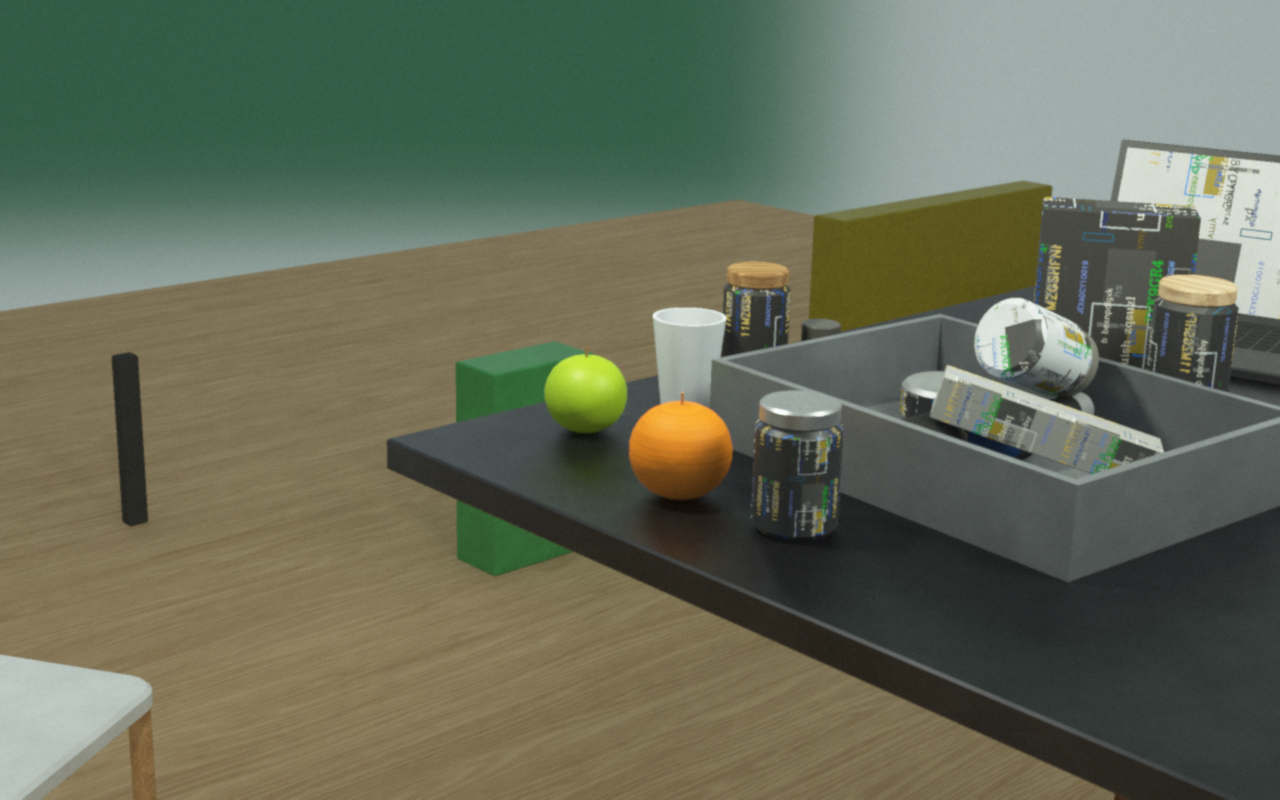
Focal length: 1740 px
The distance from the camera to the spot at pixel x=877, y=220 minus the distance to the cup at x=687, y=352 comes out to 2.7 meters.
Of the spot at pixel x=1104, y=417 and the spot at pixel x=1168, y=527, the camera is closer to the spot at pixel x=1168, y=527.
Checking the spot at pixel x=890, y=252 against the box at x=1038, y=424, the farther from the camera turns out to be the spot at pixel x=890, y=252.
